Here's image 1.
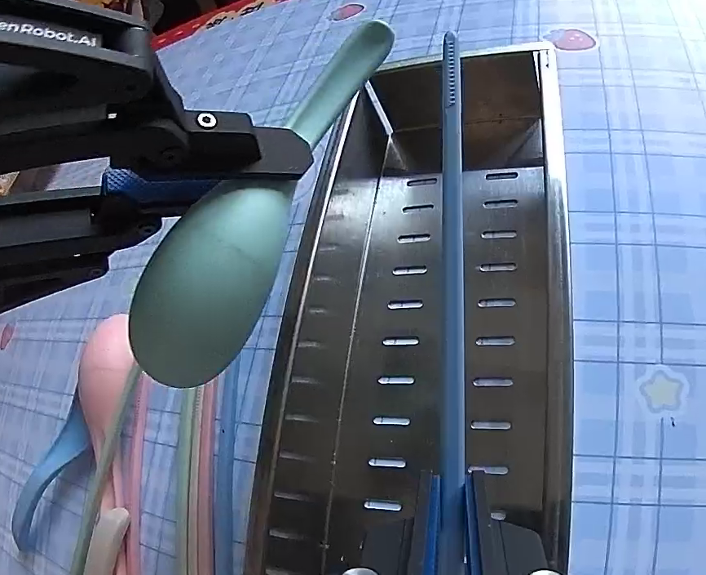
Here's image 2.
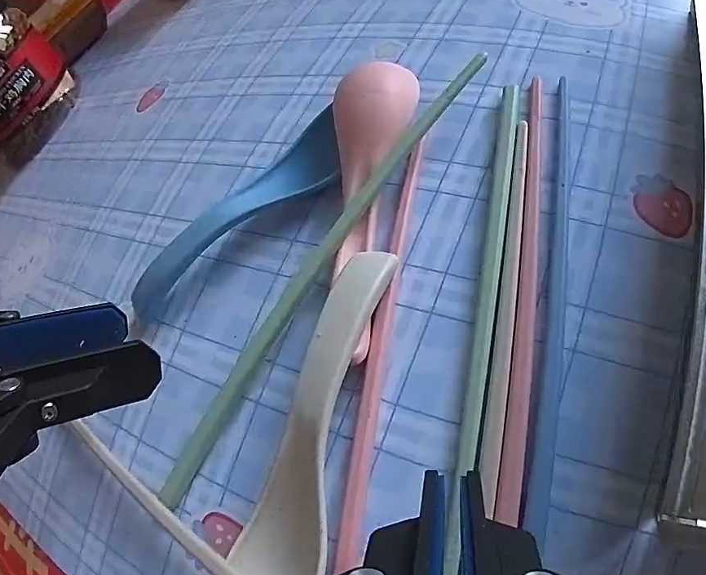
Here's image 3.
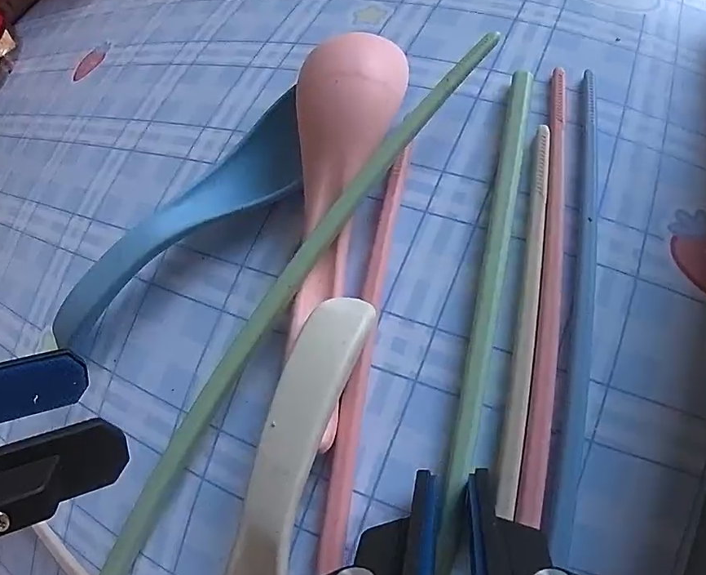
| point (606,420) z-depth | 11.9 cm |
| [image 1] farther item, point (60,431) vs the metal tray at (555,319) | Point (60,431) |
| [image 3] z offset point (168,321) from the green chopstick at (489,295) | 2.8 cm |
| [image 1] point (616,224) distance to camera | 18.4 cm |
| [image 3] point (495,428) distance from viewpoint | 12.6 cm |
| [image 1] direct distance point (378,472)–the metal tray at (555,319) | 8.7 cm |
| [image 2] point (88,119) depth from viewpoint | 35.0 cm |
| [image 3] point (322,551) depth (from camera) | 12.2 cm |
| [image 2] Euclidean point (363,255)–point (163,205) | 13.7 cm |
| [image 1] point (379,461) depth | 17.8 cm |
